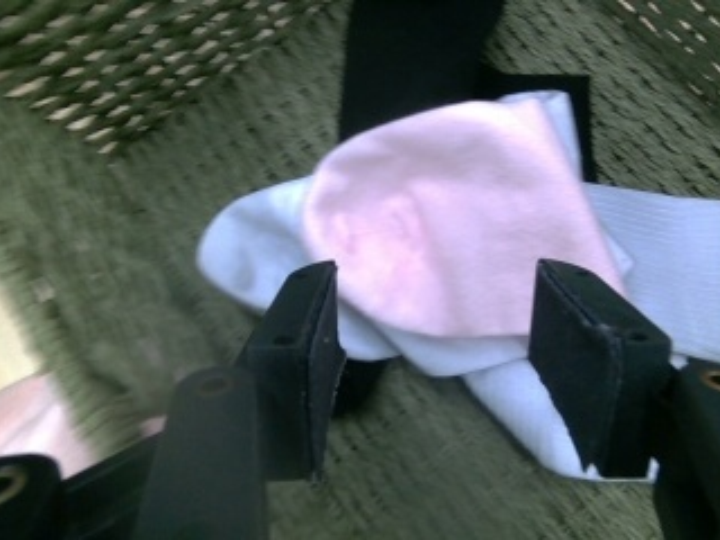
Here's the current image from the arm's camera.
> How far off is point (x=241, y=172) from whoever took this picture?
Roughly 10 inches.
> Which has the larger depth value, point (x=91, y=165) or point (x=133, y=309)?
Point (x=91, y=165).
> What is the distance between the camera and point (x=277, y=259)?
Roughly 8 inches.
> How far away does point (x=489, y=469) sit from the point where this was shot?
Roughly 8 inches.
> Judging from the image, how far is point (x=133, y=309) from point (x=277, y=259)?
Roughly 2 inches.
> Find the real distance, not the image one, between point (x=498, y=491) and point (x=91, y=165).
Roughly 9 inches.
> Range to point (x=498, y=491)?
Roughly 8 inches.
